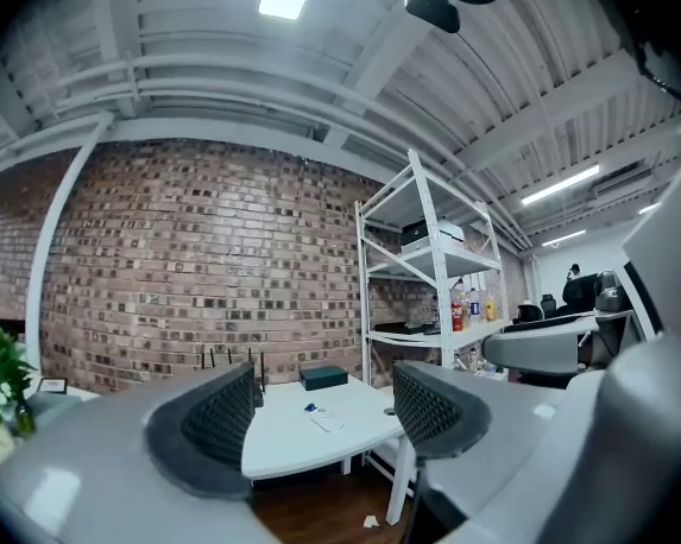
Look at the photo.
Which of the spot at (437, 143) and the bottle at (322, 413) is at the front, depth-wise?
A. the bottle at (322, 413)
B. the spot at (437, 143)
A

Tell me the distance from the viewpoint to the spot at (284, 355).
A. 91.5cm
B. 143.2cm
A

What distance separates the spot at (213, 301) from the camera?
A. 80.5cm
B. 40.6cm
A

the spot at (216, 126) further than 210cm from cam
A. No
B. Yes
A

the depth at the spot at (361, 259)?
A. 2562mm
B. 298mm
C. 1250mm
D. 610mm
C

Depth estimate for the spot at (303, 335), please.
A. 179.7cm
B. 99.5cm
B

